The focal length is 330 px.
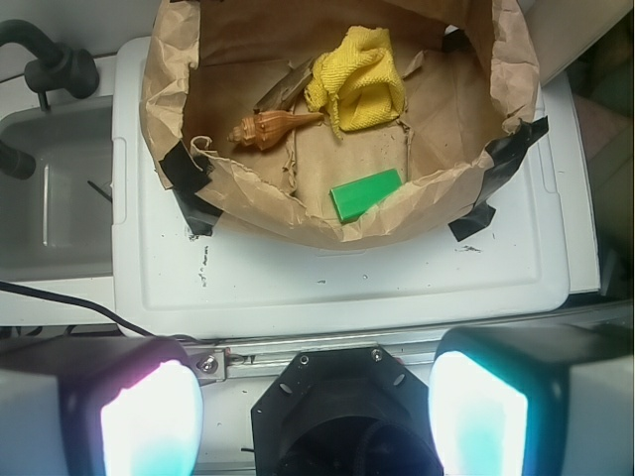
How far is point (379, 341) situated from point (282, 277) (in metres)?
0.102

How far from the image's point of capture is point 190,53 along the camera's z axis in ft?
0.637

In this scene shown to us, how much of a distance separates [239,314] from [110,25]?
304 mm

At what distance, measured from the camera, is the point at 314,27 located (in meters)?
0.290

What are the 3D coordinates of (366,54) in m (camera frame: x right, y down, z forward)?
(0.052, -0.151, 0.254)

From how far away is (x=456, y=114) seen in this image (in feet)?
0.963

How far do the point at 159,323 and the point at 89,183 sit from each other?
0.509ft

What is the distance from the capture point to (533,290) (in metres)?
0.285

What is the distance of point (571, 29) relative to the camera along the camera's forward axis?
0.236m

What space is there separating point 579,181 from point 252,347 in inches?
13.62

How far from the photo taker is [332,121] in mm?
289

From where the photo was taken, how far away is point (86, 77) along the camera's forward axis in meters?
0.308

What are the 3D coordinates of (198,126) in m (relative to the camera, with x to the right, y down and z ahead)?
(-0.096, -0.109, 0.303)

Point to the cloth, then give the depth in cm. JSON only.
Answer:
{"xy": [360, 80], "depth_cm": 26.1}

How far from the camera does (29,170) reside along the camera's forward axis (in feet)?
0.854
